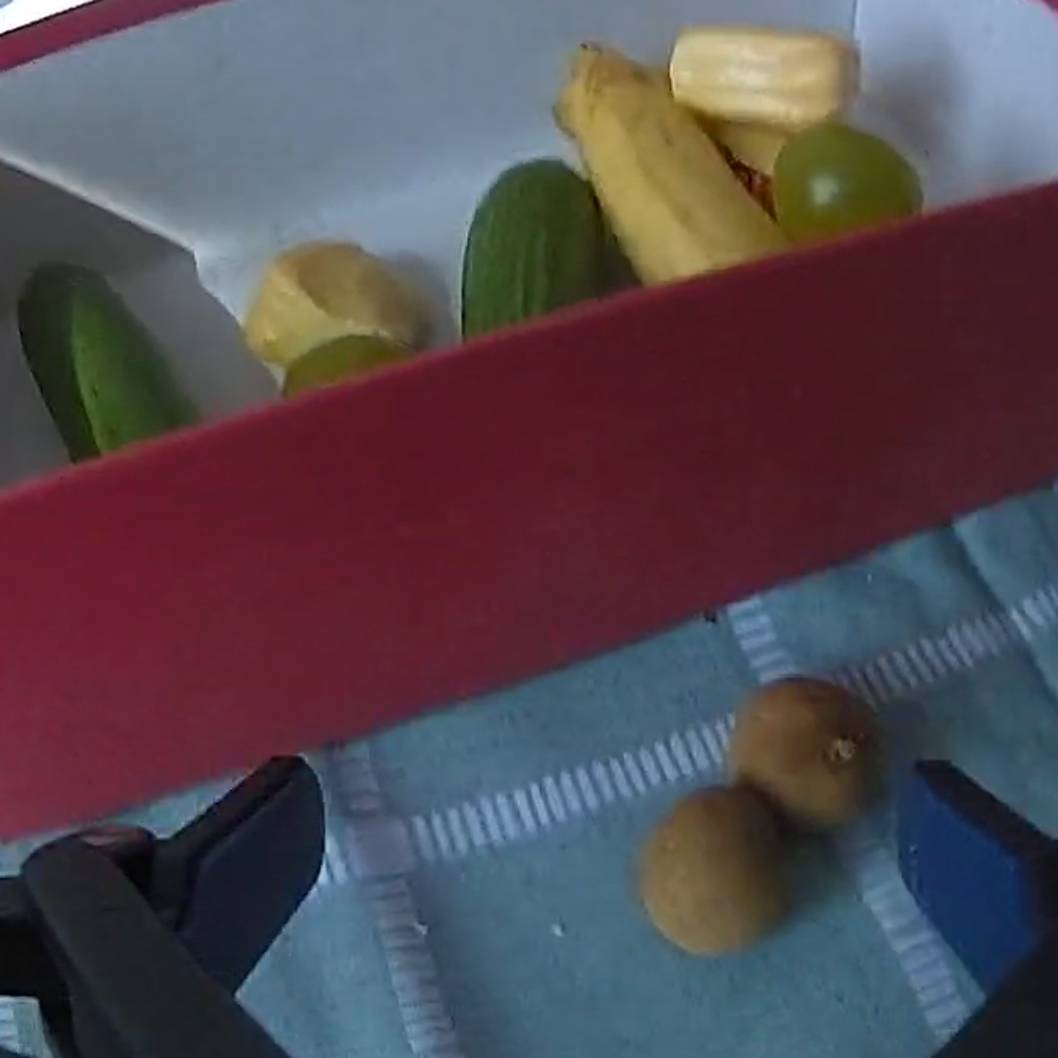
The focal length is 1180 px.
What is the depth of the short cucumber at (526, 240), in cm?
30.5
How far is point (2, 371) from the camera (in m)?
0.315
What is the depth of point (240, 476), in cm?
17.6
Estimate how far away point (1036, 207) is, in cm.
19.6
